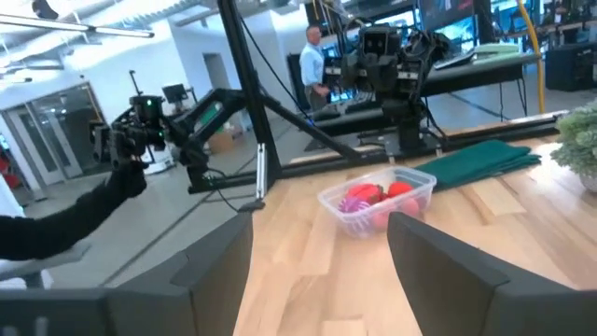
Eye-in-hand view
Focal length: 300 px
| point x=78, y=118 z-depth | 199.8in |
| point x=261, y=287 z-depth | 16.2in |
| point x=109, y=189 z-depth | 29.0in |
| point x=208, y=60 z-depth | 216.5in |
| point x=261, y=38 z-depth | 194.5in |
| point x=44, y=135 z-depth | 195.4in |
